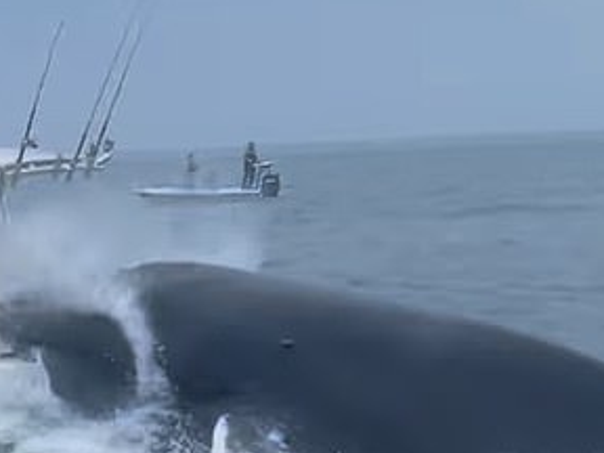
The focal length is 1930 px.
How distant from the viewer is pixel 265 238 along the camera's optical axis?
75445mm

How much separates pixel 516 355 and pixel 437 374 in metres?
1.00

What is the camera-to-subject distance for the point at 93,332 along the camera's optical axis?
2203 centimetres

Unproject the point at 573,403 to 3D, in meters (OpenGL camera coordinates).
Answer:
(2.68, -1.75, -19.23)

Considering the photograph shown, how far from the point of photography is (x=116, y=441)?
21.5m

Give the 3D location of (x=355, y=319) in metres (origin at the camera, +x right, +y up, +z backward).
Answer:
(0.57, -1.00, -20.82)

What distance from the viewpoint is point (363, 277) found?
173 feet

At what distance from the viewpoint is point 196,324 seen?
20.9m

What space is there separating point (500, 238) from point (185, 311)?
47532 millimetres

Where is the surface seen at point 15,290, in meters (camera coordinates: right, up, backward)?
(-3.65, -0.81, -24.50)

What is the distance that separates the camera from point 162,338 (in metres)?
21.1

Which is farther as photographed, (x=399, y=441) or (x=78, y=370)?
(x=78, y=370)

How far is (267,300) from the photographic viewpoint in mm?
21242

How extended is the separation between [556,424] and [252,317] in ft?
11.8

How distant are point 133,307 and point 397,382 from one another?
3739mm

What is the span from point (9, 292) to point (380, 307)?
555 cm

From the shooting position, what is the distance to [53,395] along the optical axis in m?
22.9

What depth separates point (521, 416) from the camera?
19.1 meters

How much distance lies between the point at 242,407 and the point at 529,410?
9.69 ft
